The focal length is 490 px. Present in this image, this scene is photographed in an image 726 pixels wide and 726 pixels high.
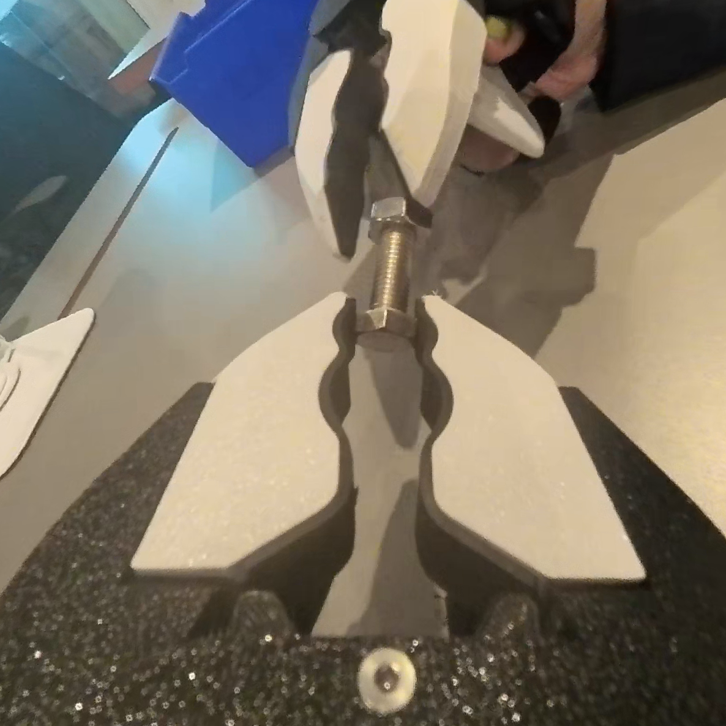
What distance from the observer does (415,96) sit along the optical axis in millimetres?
124

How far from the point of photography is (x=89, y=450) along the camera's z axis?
334 mm

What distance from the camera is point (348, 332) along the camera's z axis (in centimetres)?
12.3

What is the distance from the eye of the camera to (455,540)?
0.070 m

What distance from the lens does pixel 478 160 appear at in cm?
21.1

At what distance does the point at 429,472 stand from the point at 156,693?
0.143 feet

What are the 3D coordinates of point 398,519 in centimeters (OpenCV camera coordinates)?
(1.4, 5.7, 18.5)

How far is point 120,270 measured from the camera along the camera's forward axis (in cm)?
48.7

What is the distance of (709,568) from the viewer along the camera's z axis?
6.4cm

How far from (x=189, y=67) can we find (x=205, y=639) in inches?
16.48

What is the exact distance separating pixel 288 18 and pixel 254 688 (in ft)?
1.369

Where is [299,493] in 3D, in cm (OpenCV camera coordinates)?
(-0.9, 1.9, 7.5)

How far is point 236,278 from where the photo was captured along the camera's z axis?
13.88 inches

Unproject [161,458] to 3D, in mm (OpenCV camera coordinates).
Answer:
(-32, 15, 82)

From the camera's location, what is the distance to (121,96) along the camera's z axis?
11.938ft
